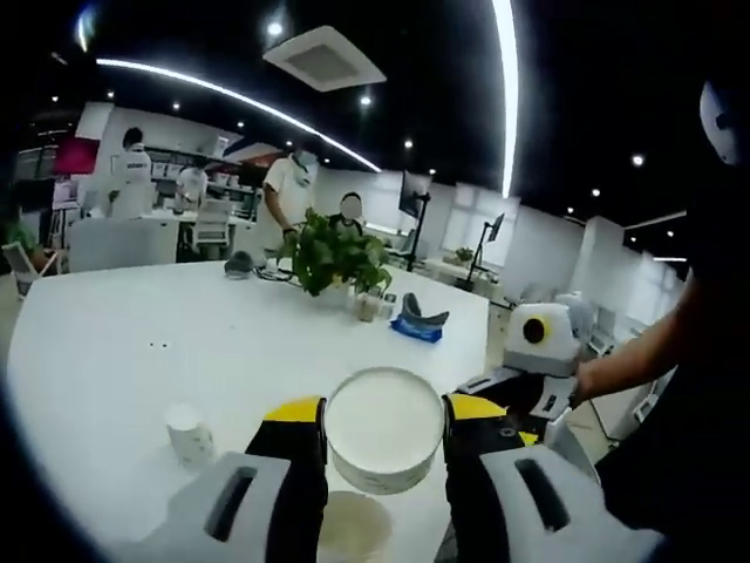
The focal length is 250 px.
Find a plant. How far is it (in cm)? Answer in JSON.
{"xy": [326, 257], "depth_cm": 73.0}
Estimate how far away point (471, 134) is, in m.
3.33
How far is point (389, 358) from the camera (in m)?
0.64
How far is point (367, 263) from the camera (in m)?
0.81
